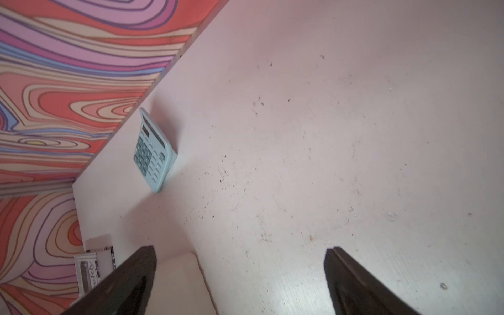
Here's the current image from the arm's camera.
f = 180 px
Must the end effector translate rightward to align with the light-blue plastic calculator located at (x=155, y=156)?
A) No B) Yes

A

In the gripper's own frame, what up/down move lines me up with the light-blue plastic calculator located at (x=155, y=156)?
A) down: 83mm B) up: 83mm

A

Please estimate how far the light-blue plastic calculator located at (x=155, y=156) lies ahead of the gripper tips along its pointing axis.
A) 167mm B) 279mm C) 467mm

B

